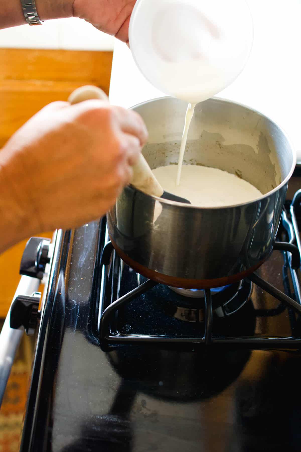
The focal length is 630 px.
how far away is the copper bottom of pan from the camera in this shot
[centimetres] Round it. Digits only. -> 68
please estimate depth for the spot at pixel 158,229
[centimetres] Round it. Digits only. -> 64
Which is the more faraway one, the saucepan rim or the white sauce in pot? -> white sauce in pot
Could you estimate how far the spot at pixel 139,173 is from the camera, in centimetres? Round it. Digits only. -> 65
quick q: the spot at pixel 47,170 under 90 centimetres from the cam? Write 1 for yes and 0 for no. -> 1
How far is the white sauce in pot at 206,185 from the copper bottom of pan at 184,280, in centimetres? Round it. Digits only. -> 23
